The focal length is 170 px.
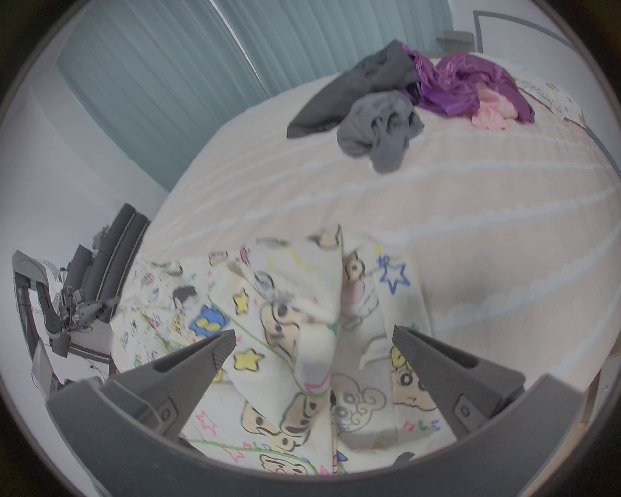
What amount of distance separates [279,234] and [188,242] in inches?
8.60

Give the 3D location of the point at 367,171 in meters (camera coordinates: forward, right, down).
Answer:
(0.195, 0.072, -0.098)

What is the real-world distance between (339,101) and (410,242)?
28.3 centimetres

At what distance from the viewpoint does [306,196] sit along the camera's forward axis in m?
0.212

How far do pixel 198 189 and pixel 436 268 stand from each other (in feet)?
1.773

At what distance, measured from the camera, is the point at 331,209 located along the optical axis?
185 millimetres

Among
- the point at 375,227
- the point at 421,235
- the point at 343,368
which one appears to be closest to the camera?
the point at 343,368

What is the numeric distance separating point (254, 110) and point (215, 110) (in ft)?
2.308

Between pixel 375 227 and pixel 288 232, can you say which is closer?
pixel 375 227

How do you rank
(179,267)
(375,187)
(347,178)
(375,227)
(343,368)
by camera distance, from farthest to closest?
(179,267) > (347,178) > (375,187) > (375,227) > (343,368)

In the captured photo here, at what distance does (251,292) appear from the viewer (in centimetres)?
13.9

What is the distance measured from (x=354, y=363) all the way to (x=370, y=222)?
12.4cm

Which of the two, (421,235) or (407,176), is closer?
(421,235)

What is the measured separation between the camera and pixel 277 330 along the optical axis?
0.371ft

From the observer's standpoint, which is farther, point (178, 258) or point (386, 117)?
point (178, 258)

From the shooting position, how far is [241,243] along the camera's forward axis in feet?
0.707

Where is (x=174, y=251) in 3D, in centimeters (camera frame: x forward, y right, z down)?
(29.4, -28.9, 0.5)

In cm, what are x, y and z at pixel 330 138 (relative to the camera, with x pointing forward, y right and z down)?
(26.9, 3.6, -20.0)

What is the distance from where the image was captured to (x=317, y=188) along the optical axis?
212 millimetres

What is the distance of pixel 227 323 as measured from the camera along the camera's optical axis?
0.457 ft

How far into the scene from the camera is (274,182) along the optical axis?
0.844 feet

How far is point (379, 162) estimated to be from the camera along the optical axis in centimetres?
17.3

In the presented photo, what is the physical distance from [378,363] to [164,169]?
2445 mm
